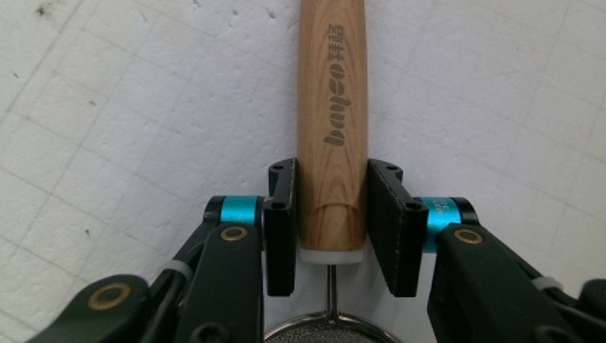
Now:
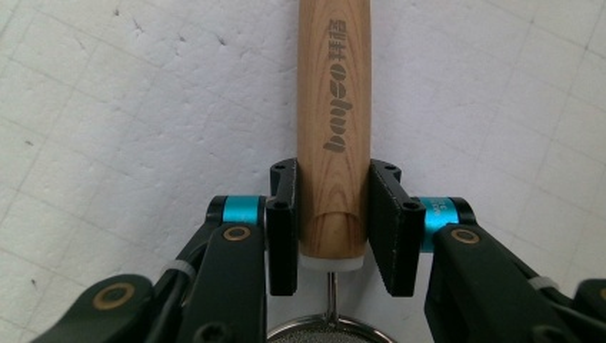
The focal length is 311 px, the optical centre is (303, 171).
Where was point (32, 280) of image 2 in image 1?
[86, 230]
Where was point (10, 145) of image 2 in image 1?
[76, 104]
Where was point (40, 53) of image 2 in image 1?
[108, 24]
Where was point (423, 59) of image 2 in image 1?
[463, 31]
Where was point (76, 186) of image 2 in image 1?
[131, 143]
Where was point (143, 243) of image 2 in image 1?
[191, 198]
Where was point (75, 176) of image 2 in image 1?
[131, 134]
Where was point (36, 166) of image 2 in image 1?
[97, 124]
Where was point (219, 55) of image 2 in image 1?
[269, 26]
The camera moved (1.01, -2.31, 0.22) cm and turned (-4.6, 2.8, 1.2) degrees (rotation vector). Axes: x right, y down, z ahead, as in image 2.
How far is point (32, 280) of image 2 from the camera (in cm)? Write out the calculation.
In image 1: (86, 230)
Lens distortion: small
With the camera's turn undone = (86, 230) rotated by (4.6, -2.8, -1.2) degrees = (67, 211)
Shift in y = 211 − 280 = -69 px
Pixels from centre = 211 − 171 = 40 px
Depth = (focal length × move down − pixels from centre × move ahead) / shift = (311 × (-2.31) − 40 × 0.22) / (-69) = (-718.41 − 8.8) / (-69) = -727.21 / (-69) = 10.5 cm
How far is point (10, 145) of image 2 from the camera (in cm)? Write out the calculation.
In image 1: (76, 104)
Lens distortion: small
With the camera's turn undone = (76, 104) rotated by (4.6, -2.8, -1.2) degrees = (45, 79)
Shift in y = 79 − 145 = -66 px
Pixels from centre = 79 − 171 = -92 px
Depth = (focal length × move down − pixels from centre × move ahead) / shift = (311 × (-2.31) − (-92) × 0.22) / (-66) = (-718.41 − (-20.24)) / (-66) = -698.17 / (-66) = 10.6 cm
